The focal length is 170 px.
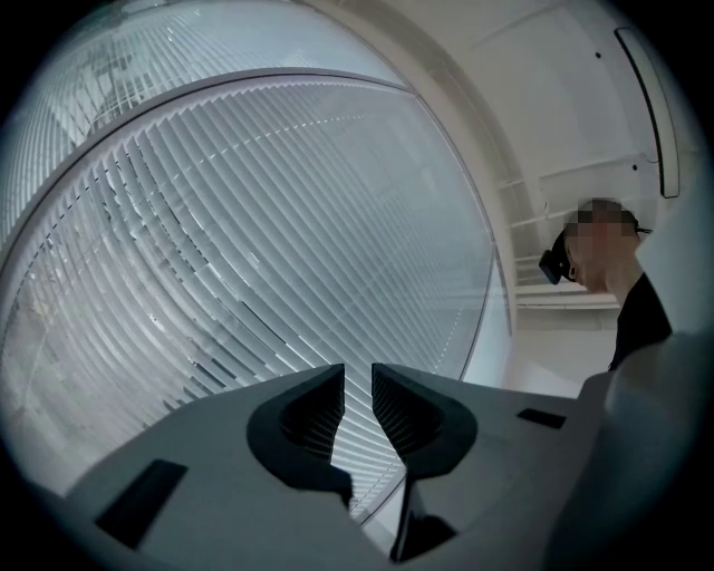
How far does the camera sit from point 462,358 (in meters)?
0.54

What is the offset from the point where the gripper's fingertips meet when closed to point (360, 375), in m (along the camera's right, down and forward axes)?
(-0.002, 0.116, 0.178)

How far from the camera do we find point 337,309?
27.2 cm

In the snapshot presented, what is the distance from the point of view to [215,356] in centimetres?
16.7

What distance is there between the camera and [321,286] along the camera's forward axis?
258 millimetres

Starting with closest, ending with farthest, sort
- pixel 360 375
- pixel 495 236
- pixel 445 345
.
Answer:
pixel 360 375 → pixel 445 345 → pixel 495 236

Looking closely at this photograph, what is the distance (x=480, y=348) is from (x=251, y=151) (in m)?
1.01

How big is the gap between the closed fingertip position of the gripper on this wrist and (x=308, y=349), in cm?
16.0

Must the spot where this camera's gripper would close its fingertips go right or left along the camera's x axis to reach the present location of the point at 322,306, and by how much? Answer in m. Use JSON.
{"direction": "left", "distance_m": 0.062}

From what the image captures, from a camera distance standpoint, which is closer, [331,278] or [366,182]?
[331,278]

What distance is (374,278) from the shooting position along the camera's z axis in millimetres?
320

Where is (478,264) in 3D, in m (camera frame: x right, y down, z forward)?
(0.554, -0.088, 0.678)

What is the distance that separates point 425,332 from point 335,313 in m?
0.27

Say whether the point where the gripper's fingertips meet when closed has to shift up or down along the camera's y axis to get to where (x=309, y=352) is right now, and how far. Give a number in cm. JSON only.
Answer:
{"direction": "down", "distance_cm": 5.2}

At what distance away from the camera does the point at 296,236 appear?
0.24m

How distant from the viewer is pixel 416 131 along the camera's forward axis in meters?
0.49

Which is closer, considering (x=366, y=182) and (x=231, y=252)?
(x=231, y=252)

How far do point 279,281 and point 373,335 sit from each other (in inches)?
7.57

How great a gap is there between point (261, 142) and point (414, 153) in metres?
0.47

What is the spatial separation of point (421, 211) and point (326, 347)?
1.369ft

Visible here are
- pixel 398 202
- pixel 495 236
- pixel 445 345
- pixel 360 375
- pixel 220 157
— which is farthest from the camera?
pixel 495 236

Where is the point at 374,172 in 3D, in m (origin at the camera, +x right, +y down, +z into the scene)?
(0.037, -0.253, 0.339)

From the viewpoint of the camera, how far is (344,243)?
286 millimetres

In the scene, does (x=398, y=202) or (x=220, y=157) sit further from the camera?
(x=398, y=202)

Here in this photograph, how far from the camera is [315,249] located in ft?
0.84

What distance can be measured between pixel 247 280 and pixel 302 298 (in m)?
0.08

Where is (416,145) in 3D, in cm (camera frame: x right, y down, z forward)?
(20.6, -48.5, 47.3)
